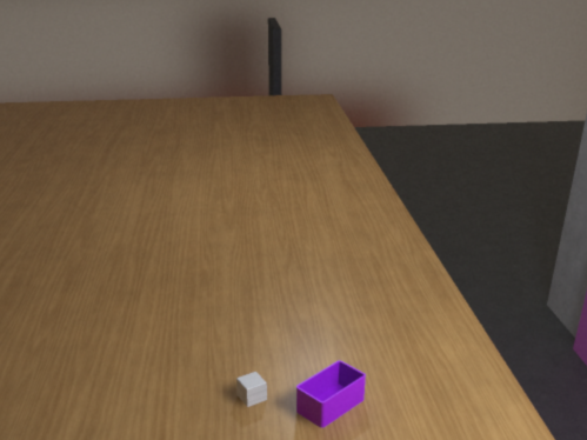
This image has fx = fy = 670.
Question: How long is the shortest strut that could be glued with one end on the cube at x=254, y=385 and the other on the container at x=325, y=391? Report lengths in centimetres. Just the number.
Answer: 4.4

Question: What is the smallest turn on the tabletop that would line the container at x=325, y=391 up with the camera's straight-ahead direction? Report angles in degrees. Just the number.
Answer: 45

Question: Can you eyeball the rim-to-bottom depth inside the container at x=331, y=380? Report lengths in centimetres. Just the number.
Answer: 3.7

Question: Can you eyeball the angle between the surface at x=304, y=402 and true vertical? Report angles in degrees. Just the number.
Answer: 0

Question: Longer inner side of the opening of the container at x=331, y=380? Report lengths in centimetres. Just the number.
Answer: 7.9

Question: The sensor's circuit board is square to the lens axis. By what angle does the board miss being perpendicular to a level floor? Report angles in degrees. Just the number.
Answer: 23

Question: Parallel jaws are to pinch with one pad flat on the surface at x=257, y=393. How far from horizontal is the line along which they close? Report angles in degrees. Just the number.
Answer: 1

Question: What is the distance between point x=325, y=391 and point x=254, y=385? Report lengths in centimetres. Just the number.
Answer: 9.7

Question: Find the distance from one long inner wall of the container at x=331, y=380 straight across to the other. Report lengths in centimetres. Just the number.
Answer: 4.3

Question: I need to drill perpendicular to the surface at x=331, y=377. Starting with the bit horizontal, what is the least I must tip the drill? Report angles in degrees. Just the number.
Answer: 0

